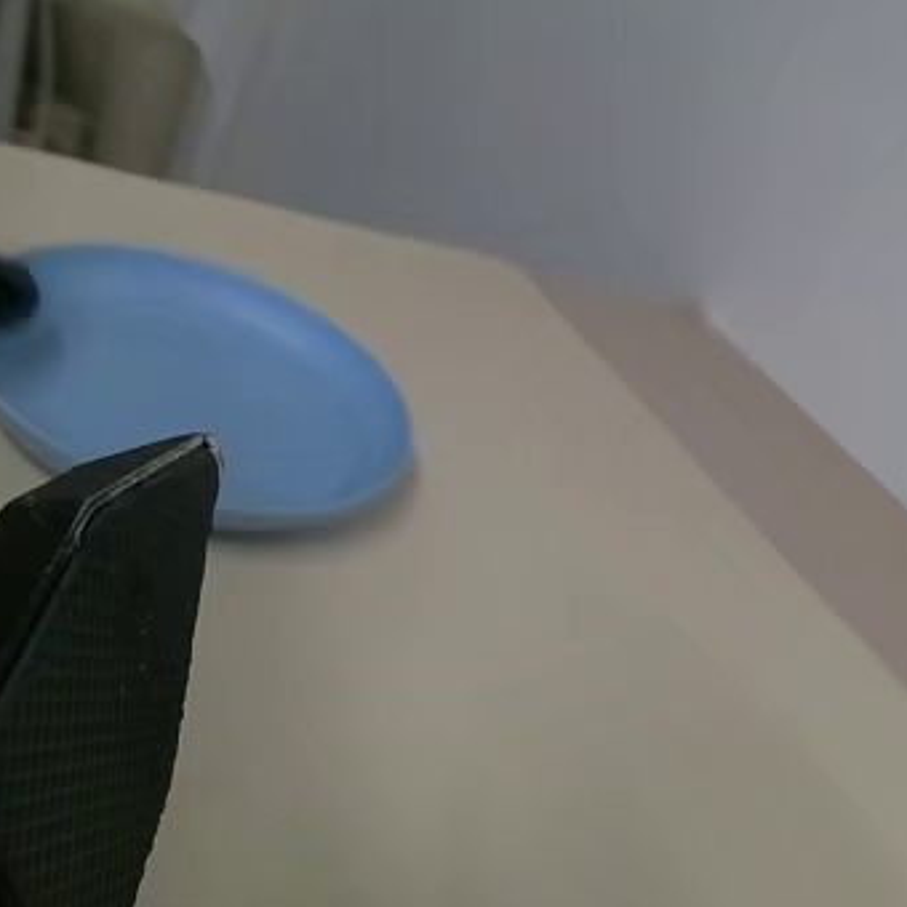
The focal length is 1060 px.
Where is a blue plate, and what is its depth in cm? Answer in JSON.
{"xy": [198, 334], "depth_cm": 50.0}
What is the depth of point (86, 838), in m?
0.070
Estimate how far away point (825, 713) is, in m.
0.459
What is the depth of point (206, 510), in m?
0.096
